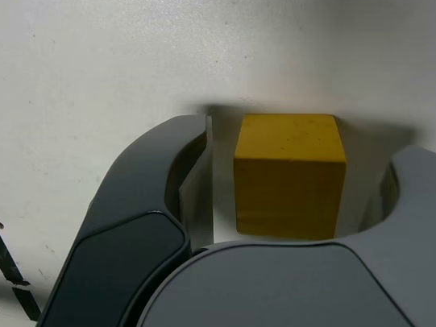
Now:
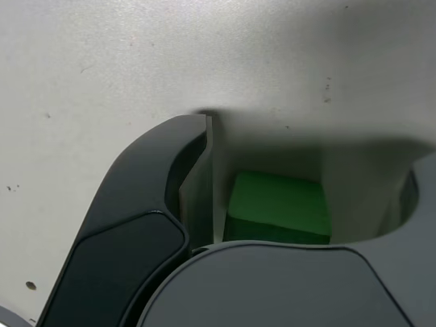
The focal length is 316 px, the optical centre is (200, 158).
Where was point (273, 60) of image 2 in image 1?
[149, 88]
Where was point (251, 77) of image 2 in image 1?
[131, 97]
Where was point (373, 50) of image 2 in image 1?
[225, 103]
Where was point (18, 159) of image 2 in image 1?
out of view
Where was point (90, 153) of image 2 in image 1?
out of view
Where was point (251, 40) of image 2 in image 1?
[133, 68]
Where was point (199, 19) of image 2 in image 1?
[90, 38]
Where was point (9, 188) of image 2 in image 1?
out of view
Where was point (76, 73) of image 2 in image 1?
out of view
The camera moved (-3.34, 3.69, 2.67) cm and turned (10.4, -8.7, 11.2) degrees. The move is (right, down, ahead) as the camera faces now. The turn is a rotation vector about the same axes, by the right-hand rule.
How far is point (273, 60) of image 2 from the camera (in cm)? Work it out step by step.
Match in image 1: (149, 88)
Lens distortion: small
Corrected for the turn = (149, 88) rotated by (-10.4, 8.7, -11.2) degrees = (191, 153)
Shift in y = 153 - 60 = 93 px
Pixels from centre = 153 - 158 = -5 px
Depth = (focal length * move down - pixels from centre * move ahead) / shift = (316 * 3.69 - (-5) * 2.67) / 93 = (1166.04 - (-13.35)) / 93 = 1179.39 / 93 = 12.7 cm
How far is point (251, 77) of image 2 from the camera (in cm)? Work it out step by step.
Match in image 1: (131, 97)
Lens distortion: small
Corrected for the turn = (131, 97) rotated by (-10.4, 8.7, -11.2) degrees = (176, 165)
Shift in y = 165 - 77 = 88 px
Pixels from centre = 165 - 158 = 7 px
Depth = (focal length * move down - pixels from centre * move ahead) / shift = (316 * 3.69 - 7 * 2.67) / 88 = (1166.04 - 18.69) / 88 = 1147.35 / 88 = 13.0 cm
